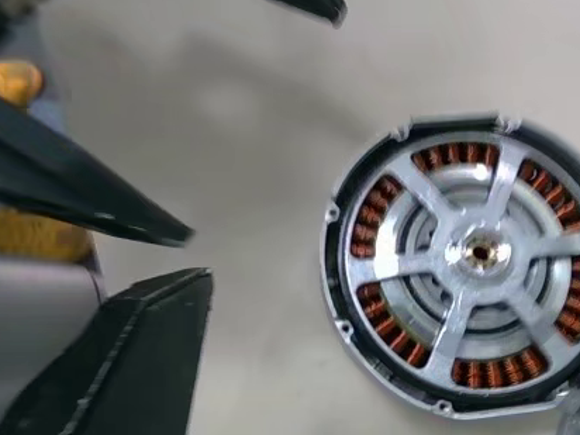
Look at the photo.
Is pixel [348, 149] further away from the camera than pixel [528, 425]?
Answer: yes
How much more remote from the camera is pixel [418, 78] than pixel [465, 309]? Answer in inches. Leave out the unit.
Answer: 1.6
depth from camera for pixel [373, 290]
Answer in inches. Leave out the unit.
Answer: 6.9
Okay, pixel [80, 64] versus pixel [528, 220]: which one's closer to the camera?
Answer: pixel [528, 220]
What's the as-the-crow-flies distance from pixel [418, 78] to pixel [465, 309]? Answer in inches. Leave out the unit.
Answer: 3.5
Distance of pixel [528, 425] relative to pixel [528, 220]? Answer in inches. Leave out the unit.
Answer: 2.5
